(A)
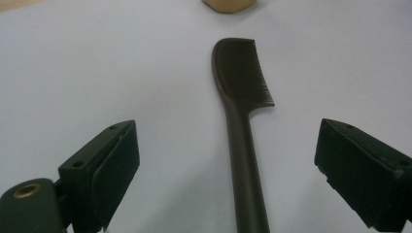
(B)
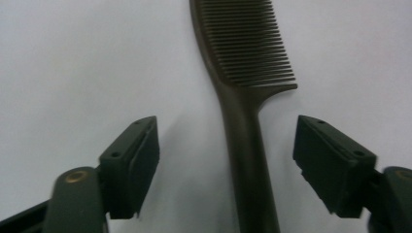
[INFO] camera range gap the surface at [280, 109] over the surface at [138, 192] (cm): 5.3
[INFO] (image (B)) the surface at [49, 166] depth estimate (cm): 11.8
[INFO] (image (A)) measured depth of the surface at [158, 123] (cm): 18.5
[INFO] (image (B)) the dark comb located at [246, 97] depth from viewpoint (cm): 11.6
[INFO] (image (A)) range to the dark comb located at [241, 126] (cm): 17.8
